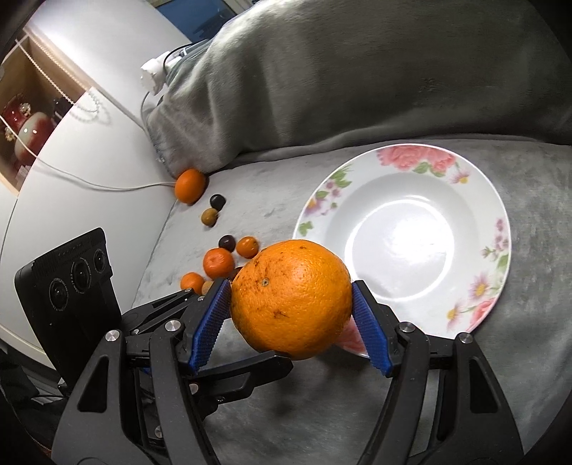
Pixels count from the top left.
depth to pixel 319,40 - 14.8 cm
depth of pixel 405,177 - 17.7 cm
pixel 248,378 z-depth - 8.2 cm
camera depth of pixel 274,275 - 10.6 cm
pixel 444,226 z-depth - 14.4 cm
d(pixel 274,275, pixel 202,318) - 4.1 cm
